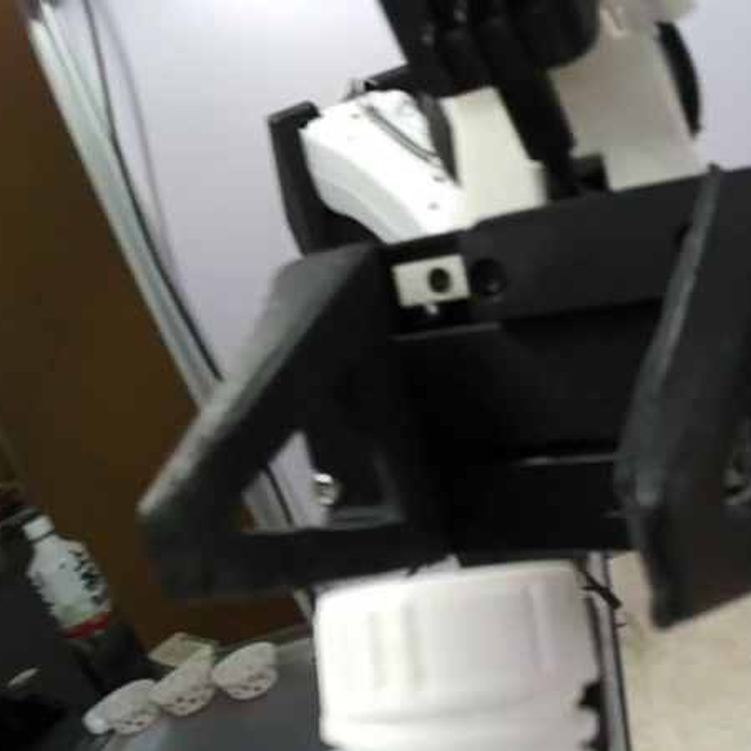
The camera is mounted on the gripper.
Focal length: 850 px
[request] After rotating the frame by 180°, which direction from the bottle at column 67, row 580, left or right, would you look to find the white cap at column 481, row 638?
A: right B: left
[reply] B
[request] If I'm looking into the lens and want the bottle at column 67, row 580 moved next to the white cap at column 481, row 638, do I move it to my left or right?
A: left B: right
[reply] A
[request] If the camera focused exactly on the bottle at column 67, row 580, would the white cap at column 481, row 638 be blurred because it lies in front of the focus or behind the focus?
A: in front of the focus B: behind the focus
[reply] A
[request] With only a small cloth at hand, which would be easier to cover completely, the white cap at column 481, row 638 or the white bowl at column 245, row 673?
A: the white cap B: the white bowl
[reply] A
[request] For a product photo, which of the white bowl at column 245, row 673 or the white cap at column 481, row 638 would need the bigger light tent?
A: the white cap B: the white bowl
[reply] B
[request] If the camera may only move in a straight line, which of the bottle at column 67, row 580 or the white cap at column 481, row 638 is the shorter trip to bump?
A: the bottle B: the white cap
[reply] B
